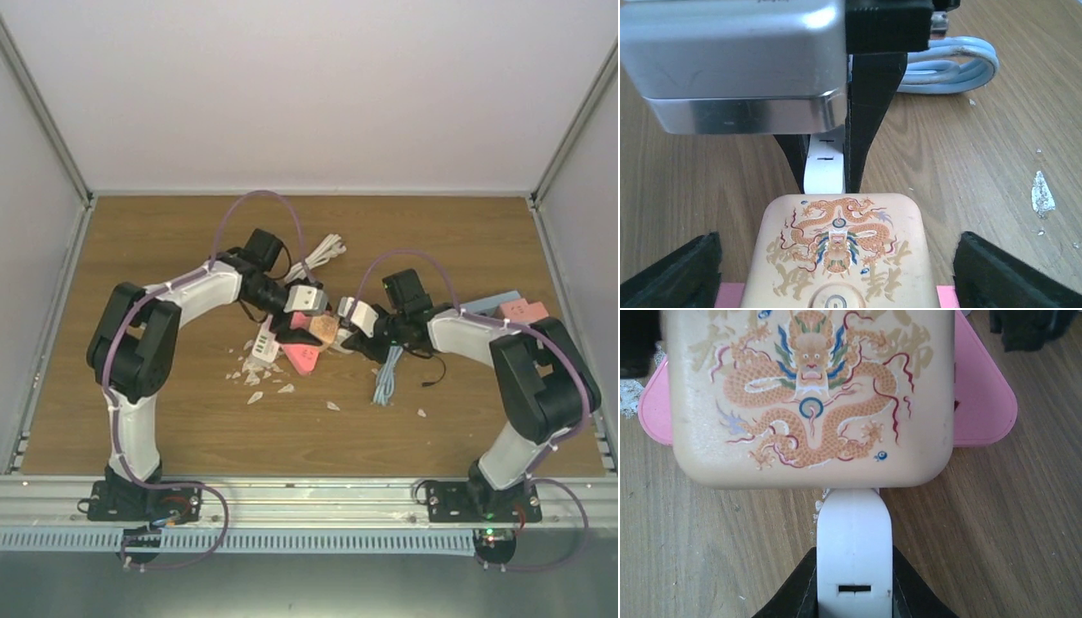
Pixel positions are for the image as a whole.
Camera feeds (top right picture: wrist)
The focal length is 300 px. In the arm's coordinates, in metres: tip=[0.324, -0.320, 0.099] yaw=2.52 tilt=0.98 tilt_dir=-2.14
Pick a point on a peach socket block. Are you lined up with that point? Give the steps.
Peach socket block: at (835, 265)
Spot straight below the gripper: (836, 253)
Gap right in the picture ≈ 0.000 m
Gap up in the picture ≈ -0.005 m
Picture right, in the arm's axes = (cos(yaw), sin(yaw)) = (cos(2.52), sin(2.52)) = (-0.813, 0.582)
Picture up, in the arm's axes = (-sin(yaw), cos(yaw)) = (-0.582, -0.813)
Move = gap right * picture right + gap up * picture up = 0.000 * (-0.813, 0.582) + (-0.005) * (-0.582, -0.813) = (0.003, 0.004) m
Target = tip + move = (0.324, -0.320) + (0.003, 0.004) = (0.327, -0.316) m
Distance to move = sqrt(0.003^2 + 0.004^2) = 0.005 m
Lined up (within 0.02 m)? 0.005 < 0.02, so yes
